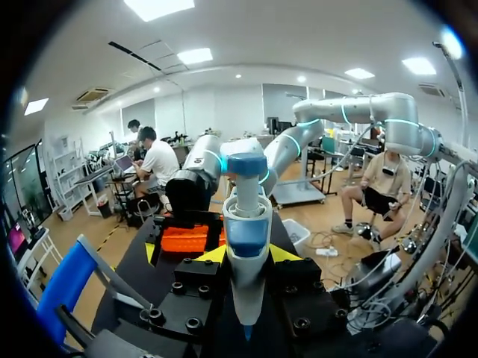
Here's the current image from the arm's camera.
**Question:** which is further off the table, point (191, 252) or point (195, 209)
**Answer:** It's point (195, 209).

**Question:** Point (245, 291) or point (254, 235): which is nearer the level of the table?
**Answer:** It's point (245, 291).

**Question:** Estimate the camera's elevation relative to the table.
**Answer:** It's 430 mm up.

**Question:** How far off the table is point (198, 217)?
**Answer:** It's 275 mm up.

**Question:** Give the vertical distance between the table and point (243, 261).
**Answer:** It's 358 mm up.

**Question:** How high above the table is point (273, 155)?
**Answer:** Its height is 327 mm.

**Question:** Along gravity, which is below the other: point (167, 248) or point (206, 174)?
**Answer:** It's point (167, 248).

